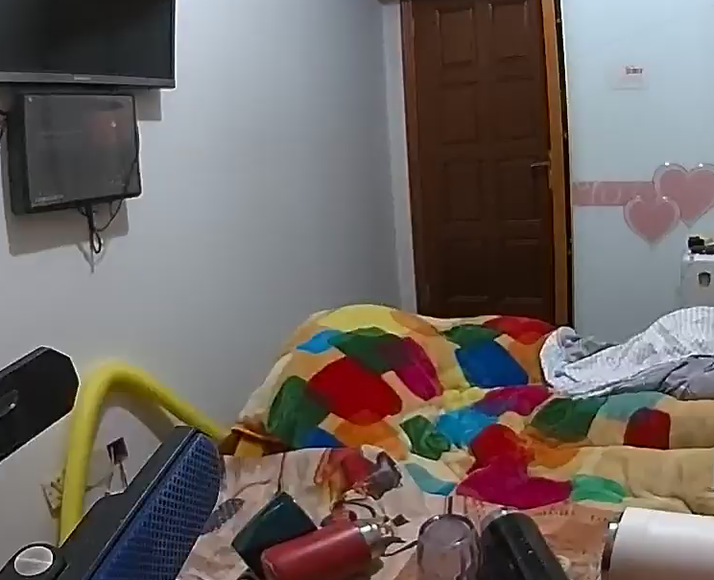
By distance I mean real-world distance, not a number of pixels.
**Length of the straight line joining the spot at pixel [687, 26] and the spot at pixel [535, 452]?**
1.85 m

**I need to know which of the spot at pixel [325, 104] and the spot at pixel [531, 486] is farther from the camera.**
the spot at pixel [325, 104]

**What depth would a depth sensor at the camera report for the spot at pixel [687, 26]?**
1.86 m

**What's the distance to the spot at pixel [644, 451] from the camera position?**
0.83 m

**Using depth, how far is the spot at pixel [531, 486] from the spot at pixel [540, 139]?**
2.34 m

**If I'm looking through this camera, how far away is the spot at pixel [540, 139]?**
2.82 m

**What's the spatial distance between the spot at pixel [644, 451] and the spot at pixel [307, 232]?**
1.89 m

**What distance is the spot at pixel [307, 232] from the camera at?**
2.53 m

